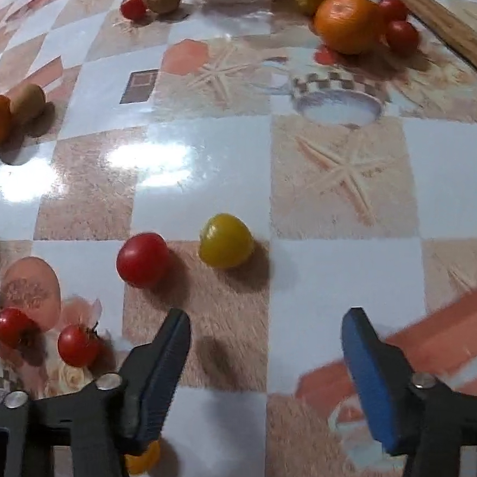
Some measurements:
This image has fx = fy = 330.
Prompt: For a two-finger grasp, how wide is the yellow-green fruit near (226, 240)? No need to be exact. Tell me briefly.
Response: Somewhere near 2 cm.

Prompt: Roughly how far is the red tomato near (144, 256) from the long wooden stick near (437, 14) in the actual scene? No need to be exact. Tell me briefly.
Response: Close to 22 cm.

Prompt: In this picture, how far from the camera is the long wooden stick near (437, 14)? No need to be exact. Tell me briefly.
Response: 16 cm or so.

